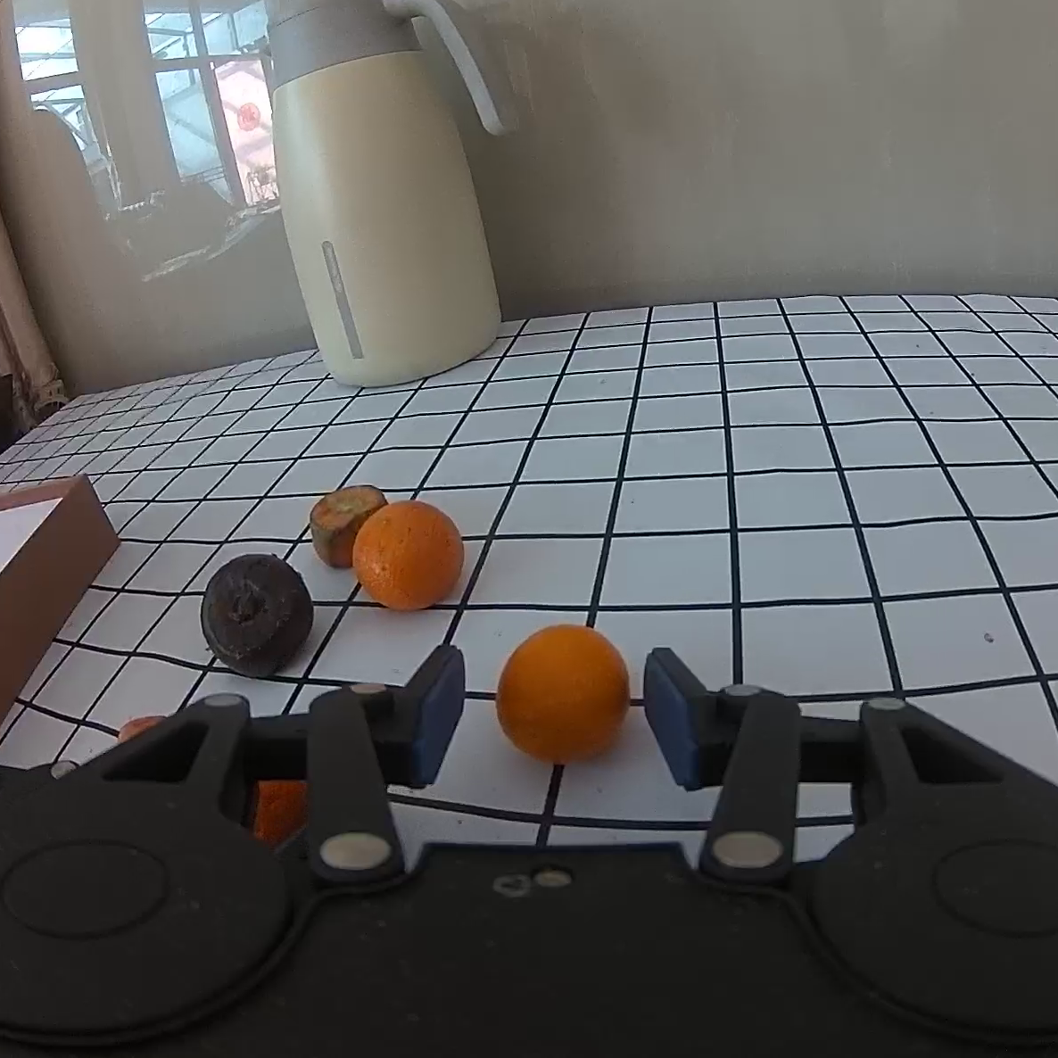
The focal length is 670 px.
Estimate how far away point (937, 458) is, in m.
0.255
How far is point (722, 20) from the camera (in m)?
0.372
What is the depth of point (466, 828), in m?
0.156
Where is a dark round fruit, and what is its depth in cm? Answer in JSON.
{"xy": [255, 613], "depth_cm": 21.1}
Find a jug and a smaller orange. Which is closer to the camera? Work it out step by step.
Jug: at (374, 177), depth ≈ 36.0 cm
Smaller orange: at (409, 552), depth ≈ 21.8 cm
Comparison: 21.8 < 36.0
Answer: smaller orange
